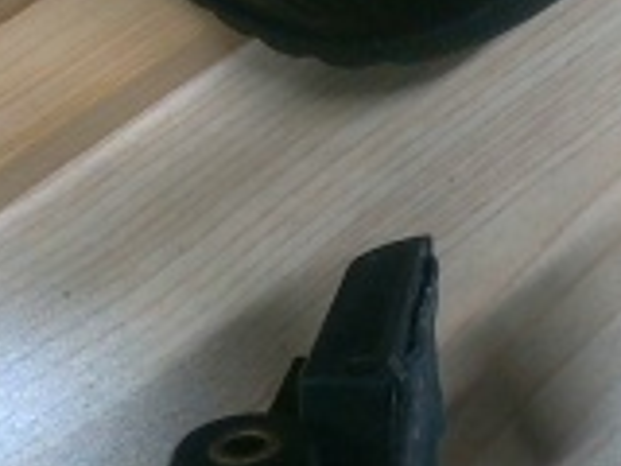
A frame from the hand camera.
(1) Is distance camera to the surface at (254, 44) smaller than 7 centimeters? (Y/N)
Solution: N
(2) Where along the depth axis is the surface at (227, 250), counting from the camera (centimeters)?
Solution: approx. 14.0 centimeters
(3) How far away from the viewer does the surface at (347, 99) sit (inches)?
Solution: approx. 5.6 inches
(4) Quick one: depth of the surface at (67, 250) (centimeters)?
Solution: approx. 14.5 centimeters
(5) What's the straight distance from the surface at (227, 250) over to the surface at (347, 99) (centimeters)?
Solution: approx. 3.2 centimeters
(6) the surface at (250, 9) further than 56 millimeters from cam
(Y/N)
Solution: Y
